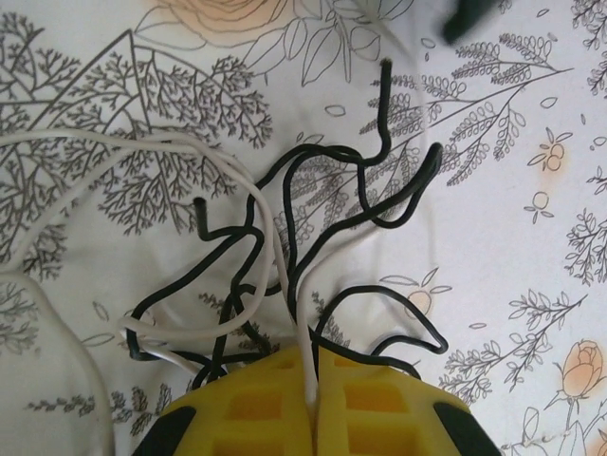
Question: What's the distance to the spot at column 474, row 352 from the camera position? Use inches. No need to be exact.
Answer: 4 in

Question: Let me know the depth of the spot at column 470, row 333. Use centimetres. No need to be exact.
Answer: 11 cm

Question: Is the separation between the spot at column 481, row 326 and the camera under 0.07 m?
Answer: no

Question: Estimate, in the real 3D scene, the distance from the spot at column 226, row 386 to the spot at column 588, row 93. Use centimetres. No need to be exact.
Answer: 14 cm

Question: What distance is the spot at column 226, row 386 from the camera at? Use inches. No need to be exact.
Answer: 3 in

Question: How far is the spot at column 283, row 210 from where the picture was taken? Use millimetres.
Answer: 94 mm

